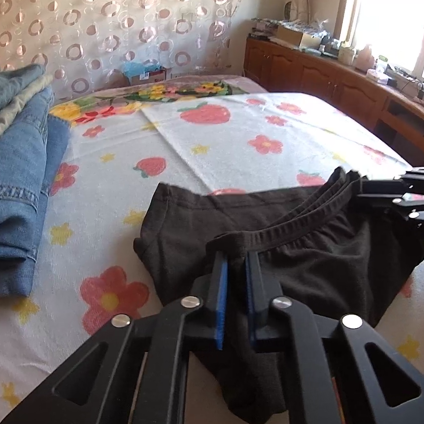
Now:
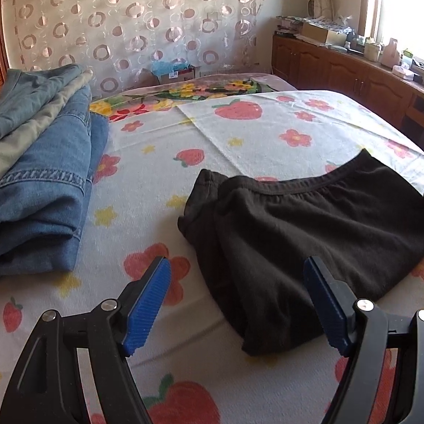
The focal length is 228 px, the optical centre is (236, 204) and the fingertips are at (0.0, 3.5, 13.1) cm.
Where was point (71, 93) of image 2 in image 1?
[29, 96]
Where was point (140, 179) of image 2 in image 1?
[97, 191]
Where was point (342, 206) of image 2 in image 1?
[315, 222]
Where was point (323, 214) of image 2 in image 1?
[294, 234]
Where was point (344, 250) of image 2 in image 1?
[316, 270]
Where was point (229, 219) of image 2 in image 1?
[189, 240]
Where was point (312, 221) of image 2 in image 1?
[282, 241]
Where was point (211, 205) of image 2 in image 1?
[170, 224]
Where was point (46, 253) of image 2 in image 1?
[1, 277]
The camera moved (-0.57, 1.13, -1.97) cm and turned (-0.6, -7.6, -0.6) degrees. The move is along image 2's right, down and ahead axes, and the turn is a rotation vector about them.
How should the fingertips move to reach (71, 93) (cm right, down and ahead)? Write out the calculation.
Match in image 1: (29, 96)
Lens distortion: too large to triangulate
Estimated depth ~ 18.5 cm
Right of the camera ~ -18.7 cm
Down from the camera ~ -12.6 cm
Offset = (right, down, depth) - fingertips = (-18.7, -12.6, 18.5) - (0.0, 3.5, 13.1) = (-18.7, -16.1, 5.4) cm
Between the fingers? no
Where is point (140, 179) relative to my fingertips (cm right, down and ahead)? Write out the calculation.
Match in image 1: (97, 191)
Lens distortion: too large to triangulate
Estimated depth ~ 22.9 cm
Right of the camera ~ -10.3 cm
Down from the camera ~ -2.7 cm
Offset = (right, down, depth) - fingertips = (-10.3, -2.7, 22.9) - (0.0, 3.5, 13.1) = (-10.3, -6.2, 9.8) cm
Between the fingers? no
